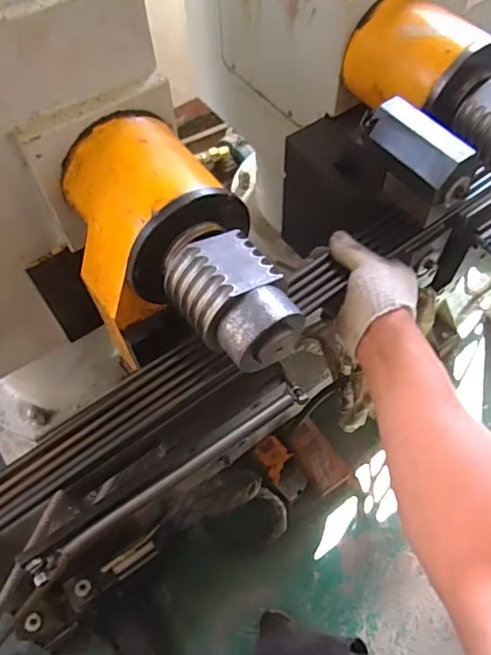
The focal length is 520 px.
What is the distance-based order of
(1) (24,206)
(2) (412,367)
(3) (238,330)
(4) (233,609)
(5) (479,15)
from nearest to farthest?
(3) (238,330) → (2) (412,367) → (1) (24,206) → (5) (479,15) → (4) (233,609)

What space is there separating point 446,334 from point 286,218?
3.732 ft

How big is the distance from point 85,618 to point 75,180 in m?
1.180

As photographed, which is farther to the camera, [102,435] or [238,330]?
[102,435]

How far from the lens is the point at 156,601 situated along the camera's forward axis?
132.8 cm

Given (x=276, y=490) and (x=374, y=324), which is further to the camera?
(x=276, y=490)

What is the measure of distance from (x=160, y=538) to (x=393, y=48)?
110.5cm

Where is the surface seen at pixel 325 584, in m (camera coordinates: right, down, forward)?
(0.214, 0.688, 1.378)

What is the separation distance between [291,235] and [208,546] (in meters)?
0.974

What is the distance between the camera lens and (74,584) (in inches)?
45.48

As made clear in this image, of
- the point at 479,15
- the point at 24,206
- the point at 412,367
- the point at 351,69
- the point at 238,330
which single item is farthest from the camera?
the point at 479,15

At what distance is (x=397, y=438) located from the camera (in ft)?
1.470

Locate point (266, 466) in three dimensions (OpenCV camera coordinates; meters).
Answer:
(0.061, 0.391, 1.456)

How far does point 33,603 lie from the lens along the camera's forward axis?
1.112m

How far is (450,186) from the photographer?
51.8 cm

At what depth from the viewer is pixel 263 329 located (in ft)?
1.318

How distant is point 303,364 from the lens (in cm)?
156.2

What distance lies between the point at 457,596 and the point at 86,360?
2.015ft

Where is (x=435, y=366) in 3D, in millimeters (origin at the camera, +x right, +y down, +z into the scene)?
(171, 35, 464)

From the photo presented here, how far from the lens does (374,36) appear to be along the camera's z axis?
0.579 metres

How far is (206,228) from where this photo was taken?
456mm

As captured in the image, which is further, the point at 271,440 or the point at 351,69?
the point at 271,440

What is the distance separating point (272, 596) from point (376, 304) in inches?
45.40
